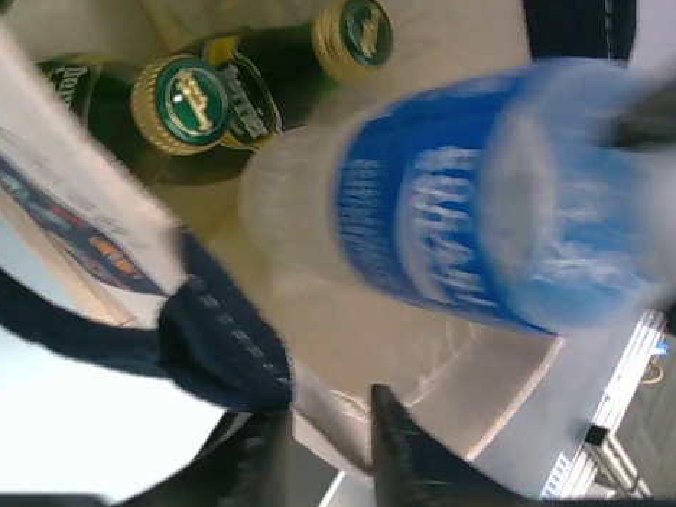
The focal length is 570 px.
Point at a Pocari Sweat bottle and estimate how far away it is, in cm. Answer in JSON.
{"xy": [473, 201], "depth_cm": 11.4}
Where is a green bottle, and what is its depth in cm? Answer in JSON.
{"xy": [162, 111], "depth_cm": 16.4}
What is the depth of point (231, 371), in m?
0.107
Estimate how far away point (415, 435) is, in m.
0.103
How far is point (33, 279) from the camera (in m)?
0.310
